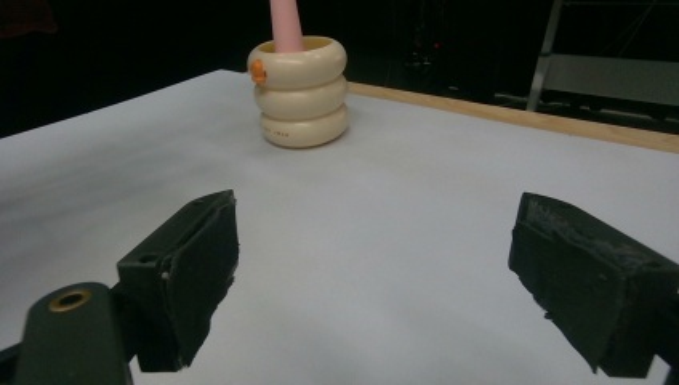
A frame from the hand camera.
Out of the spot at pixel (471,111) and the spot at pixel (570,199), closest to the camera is the spot at pixel (570,199).
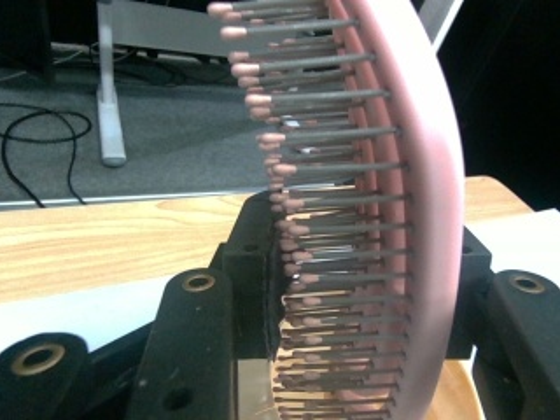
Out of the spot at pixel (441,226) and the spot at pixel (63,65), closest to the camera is the spot at pixel (441,226).
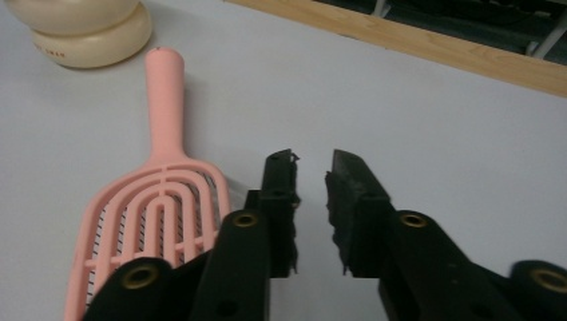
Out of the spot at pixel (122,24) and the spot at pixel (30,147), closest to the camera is the spot at pixel (30,147).
